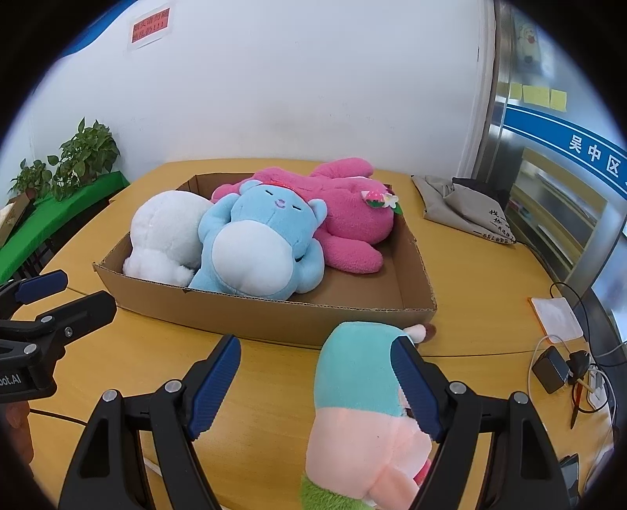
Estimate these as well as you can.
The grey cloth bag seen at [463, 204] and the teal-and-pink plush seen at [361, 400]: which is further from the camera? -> grey cloth bag
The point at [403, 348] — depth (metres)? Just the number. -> 0.101
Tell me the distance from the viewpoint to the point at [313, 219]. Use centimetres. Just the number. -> 32.6
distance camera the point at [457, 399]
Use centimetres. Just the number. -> 6.4
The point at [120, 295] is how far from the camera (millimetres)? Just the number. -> 260
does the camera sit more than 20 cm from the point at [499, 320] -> yes
